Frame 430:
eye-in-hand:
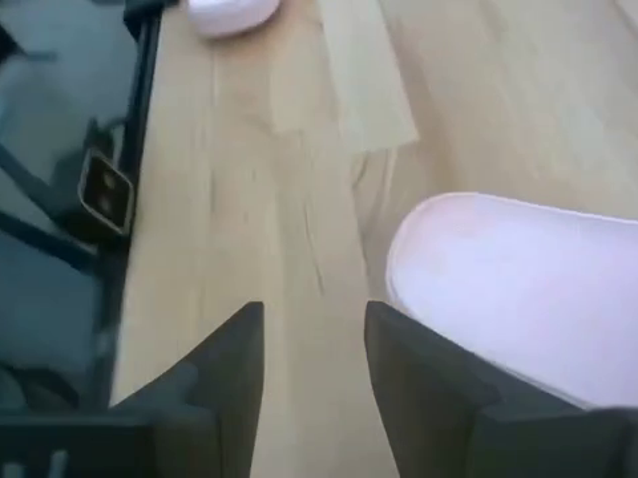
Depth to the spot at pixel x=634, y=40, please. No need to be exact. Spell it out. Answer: Twenty-eight centimetres
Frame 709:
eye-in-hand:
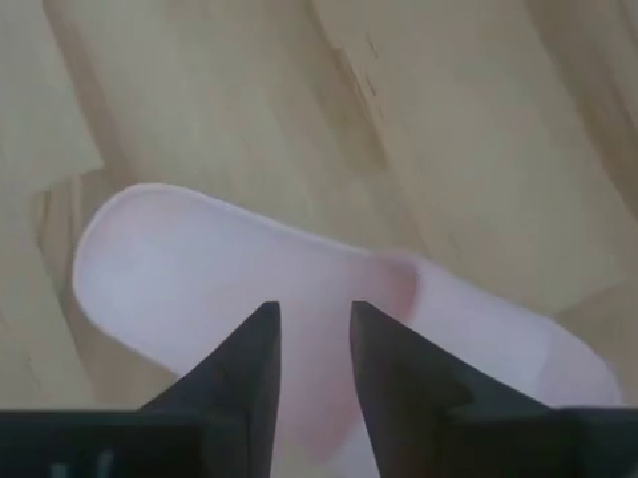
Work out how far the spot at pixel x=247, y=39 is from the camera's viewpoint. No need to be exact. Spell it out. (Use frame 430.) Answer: Thirty-six centimetres
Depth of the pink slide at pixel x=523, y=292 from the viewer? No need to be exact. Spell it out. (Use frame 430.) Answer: Twenty-one centimetres
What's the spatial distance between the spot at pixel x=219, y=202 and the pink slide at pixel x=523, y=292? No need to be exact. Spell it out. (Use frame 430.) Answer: Eighteen centimetres
